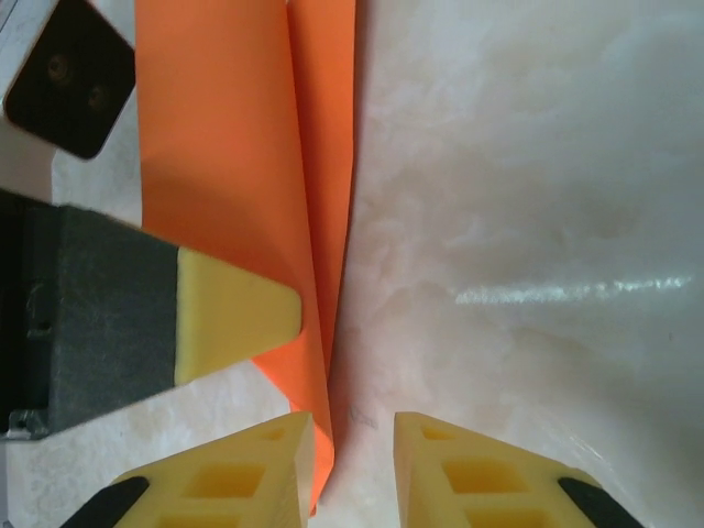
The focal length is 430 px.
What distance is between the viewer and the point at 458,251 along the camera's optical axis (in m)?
0.122

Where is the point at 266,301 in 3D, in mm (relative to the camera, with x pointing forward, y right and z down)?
(112, -22, 9)

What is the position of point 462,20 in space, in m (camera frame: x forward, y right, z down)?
(0.120, 0.031, -0.070)

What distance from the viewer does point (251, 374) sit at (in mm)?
188

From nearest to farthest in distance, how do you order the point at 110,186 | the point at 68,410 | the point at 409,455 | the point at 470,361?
the point at 409,455 → the point at 68,410 → the point at 470,361 → the point at 110,186

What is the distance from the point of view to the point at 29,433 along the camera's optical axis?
0.343ft

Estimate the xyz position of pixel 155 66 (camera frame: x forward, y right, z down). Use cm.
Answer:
(13.3, -6.1, -6.3)

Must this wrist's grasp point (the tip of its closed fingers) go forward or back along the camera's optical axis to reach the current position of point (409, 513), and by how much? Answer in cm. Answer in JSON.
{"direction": "back", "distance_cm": 2.1}

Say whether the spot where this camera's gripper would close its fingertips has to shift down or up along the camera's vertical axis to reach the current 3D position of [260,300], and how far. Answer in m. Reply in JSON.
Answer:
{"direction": "up", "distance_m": 0.027}

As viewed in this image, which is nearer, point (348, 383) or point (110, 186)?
point (348, 383)

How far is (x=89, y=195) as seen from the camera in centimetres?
32.0

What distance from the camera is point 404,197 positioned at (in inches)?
5.27

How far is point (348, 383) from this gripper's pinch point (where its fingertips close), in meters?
0.057

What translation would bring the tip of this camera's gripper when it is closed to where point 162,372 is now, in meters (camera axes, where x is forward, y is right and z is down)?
(0.003, -0.043, -0.012)

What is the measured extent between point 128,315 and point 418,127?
0.094 meters

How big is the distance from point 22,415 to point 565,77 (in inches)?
6.08

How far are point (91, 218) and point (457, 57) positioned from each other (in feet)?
0.340

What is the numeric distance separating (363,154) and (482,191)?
1.78 inches

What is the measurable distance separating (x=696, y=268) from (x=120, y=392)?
125 millimetres

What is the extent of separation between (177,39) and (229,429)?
16.1 centimetres

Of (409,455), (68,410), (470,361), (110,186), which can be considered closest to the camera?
(409,455)

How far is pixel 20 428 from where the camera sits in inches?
4.08

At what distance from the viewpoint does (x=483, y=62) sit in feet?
0.381

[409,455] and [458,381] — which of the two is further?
[458,381]

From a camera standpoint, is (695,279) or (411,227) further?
(411,227)

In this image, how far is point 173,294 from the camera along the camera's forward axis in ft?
0.317

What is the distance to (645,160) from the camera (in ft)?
0.302
